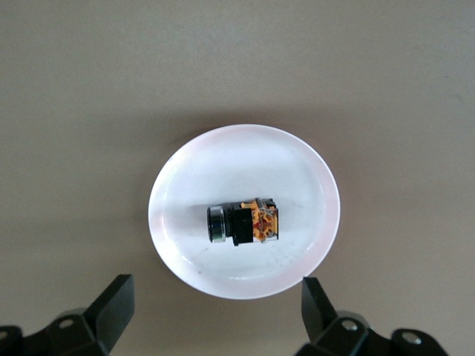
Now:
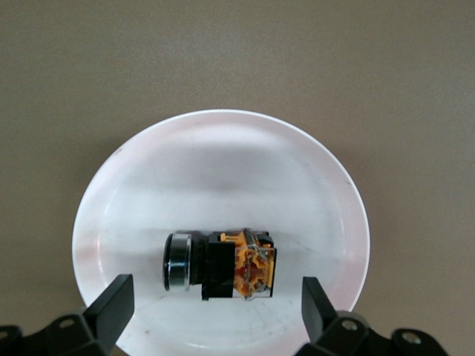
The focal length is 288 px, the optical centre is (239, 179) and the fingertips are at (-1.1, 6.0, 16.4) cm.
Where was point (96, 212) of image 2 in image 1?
[159, 198]
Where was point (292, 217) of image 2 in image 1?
[287, 186]
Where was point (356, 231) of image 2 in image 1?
[330, 192]
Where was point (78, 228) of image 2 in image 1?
[150, 209]
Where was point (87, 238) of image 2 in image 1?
[156, 215]
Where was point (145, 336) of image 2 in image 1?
[198, 275]
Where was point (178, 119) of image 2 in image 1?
[206, 134]
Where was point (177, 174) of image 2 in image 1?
[208, 168]
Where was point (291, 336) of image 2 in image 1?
[295, 266]
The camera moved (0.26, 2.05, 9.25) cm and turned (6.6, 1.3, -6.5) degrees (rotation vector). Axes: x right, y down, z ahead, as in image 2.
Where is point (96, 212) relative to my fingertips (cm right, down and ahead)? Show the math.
Same point in image 1: (159, 198)
Lens distortion: small
Corrected for the turn = (159, 198) rotated by (-6.6, -1.3, 6.5) degrees = (147, 222)
Shift in x = 147 - 96 = 51 px
Pixels from centre = 147 - 239 = -92 px
Depth = (focal length * move right - pixels from centre * move ahead) / shift = (288 * 0.26 - (-92) * 9.25) / 51 = (74.88 - (-851)) / 51 = 925.88 / 51 = 18.2 cm
Right of the camera = (x - centre x) * depth / focal length = (96 - 239) * 18.2 / 288 = -9.0 cm
Down from the camera = (y - centre y) * depth / focal length = (212 - 179) * 18.2 / 288 = 2.1 cm
From the fingertips = (right, down, depth) - fingertips = (-9.0, 2.1, 18.2) - (-1.1, 6.0, 16.4) = (-7.9, -3.9, 1.8) cm
Would closing now pinch that exact spot? no
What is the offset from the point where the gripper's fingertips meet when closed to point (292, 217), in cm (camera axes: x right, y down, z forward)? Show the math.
Same point in image 1: (287, 186)
Lens distortion: small
Corrected for the turn = (287, 186) rotated by (-6.6, -1.3, 6.5) degrees = (278, 224)
Shift in x = 278 - 292 = -14 px
Pixels from centre = 278 - 239 = 39 px
Depth = (focal length * move right - pixels from centre * move ahead) / shift = (288 * 0.26 - 39 * 9.25) / (-14) = (74.88 - 360.75) / (-14) = -285.87 / (-14) = 20.4 cm
Right of the camera = (x - centre x) * depth / focal length = (292 - 239) * 20.4 / 288 = 3.8 cm
Down from the camera = (y - centre y) * depth / focal length = (217 - 179) * 20.4 / 288 = 2.7 cm
From the fingertips = (right, down, depth) - fingertips = (3.8, 2.7, 20.4) - (-1.1, 6.0, 16.4) = (4.9, -3.3, 4.0) cm
Would closing now pinch that exact spot? no
